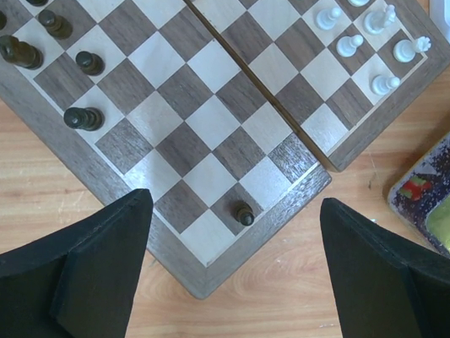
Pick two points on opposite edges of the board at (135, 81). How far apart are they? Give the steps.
Real size ~ 14.2 cm
Edge pixels: (58, 156), (200, 21)
Apparent size = sqrt((200 - 58)**2 + (156 - 21)**2) = 196 px
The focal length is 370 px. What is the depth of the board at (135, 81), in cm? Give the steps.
Distance from the camera = focal length * real size / apparent size = 370 * 14.2 / 196 = 26.8 cm
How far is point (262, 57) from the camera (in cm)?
27.7
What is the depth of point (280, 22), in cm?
27.8
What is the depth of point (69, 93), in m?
0.259
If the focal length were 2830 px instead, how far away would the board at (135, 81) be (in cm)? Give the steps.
Distance from the camera = focal length * real size / apparent size = 2830 * 14.2 / 196 = 205.0 cm
